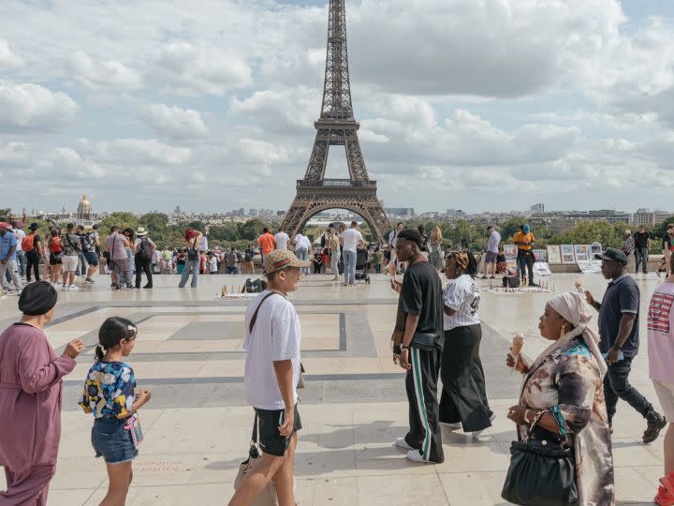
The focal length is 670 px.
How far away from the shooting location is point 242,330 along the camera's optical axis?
10653 mm

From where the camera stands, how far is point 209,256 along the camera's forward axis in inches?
978

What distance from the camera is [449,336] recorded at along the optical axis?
5400 mm

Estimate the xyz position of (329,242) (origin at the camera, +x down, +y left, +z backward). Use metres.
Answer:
(-0.31, 0.19, -19.20)

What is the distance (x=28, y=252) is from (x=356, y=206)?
4994 cm

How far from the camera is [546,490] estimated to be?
2967mm

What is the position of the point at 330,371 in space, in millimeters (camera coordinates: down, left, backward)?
(1395, 68, -7885)

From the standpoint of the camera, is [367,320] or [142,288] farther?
[142,288]

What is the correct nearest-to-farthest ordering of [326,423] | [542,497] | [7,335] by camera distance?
[542,497]
[7,335]
[326,423]

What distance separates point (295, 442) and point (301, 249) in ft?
52.5

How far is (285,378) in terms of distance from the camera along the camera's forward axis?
3.68 metres

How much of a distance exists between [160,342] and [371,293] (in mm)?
7074

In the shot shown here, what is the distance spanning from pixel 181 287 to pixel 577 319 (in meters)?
15.4

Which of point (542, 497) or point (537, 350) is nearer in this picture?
point (542, 497)

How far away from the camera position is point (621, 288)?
5112 millimetres

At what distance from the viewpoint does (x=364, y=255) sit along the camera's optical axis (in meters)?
19.1

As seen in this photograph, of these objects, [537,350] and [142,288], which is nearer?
[537,350]

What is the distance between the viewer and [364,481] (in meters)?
4.67

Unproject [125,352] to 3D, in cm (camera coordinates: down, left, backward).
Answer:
(55, 115, -374)

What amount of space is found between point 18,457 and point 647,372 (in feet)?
21.8

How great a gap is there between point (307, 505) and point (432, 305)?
166 cm

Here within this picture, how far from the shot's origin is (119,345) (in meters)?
3.69

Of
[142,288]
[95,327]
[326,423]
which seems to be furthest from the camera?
[142,288]
